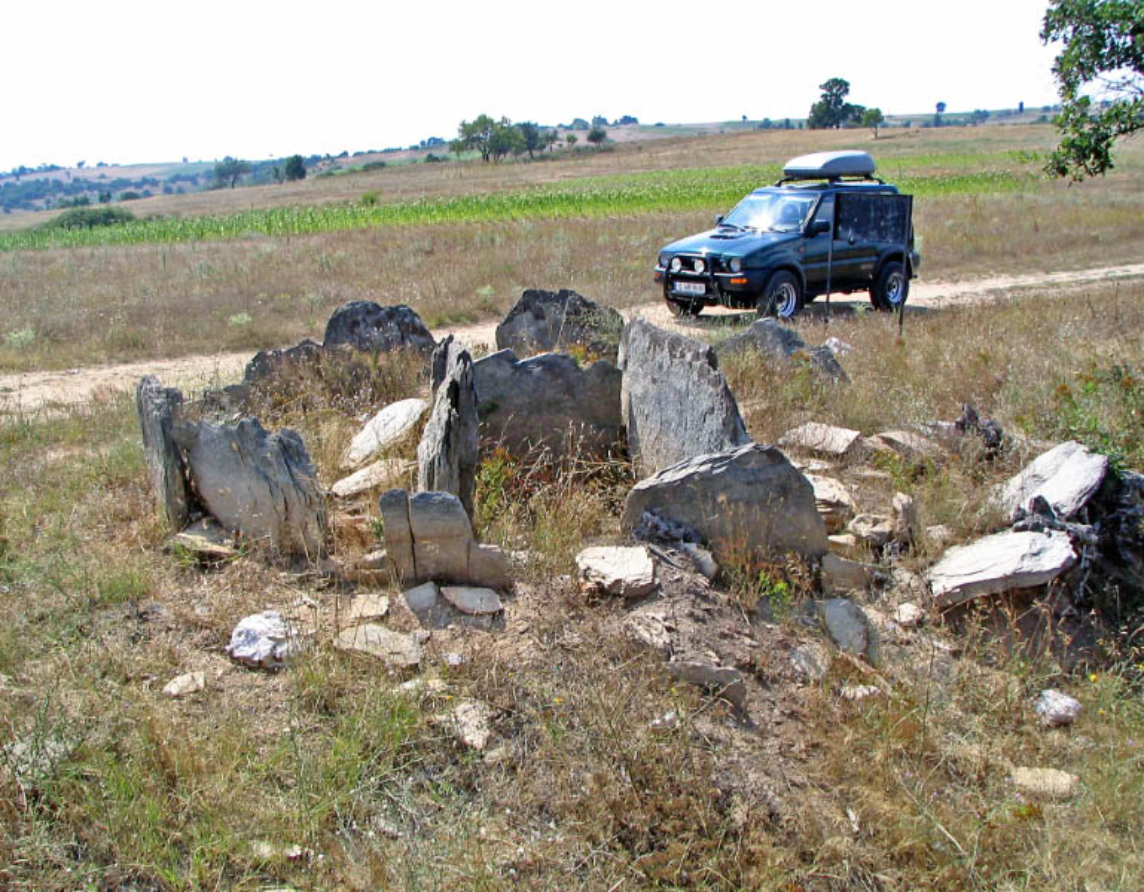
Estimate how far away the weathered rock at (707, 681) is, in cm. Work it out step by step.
Edge pixels: (667, 663), (746, 703)
Real size ≈ 38.7 cm
Apparent size = √((746 - 667)² + (703 - 663)²) = 89 px
Focal length ≈ 900 px
Distance from the camera = focal length × real size / apparent size = 900 × 38.7 / 89 = 391.3 cm
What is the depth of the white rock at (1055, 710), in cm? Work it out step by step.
Edge pixels: (1034, 708), (1081, 708)
Real size ≈ 20.6 cm
Apparent size = 1081 - 1034 = 47 px
Distance from the camera = focal length × real size / apparent size = 900 × 20.6 / 47 = 394.5 cm
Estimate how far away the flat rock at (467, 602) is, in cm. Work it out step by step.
Edge pixels: (442, 597), (501, 601)
Real size ≈ 29.1 cm
Apparent size = √((501 - 442)² + (601 - 597)²) = 59 px
Distance from the camera = focal length × real size / apparent size = 900 × 29.1 / 59 = 443.9 cm
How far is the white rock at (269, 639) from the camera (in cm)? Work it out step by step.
Edge pixels: (227, 646), (303, 646)
Real size ≈ 34.1 cm
Apparent size = 303 - 227 = 76 px
Distance from the camera = focal length × real size / apparent size = 900 × 34.1 / 76 = 403.8 cm
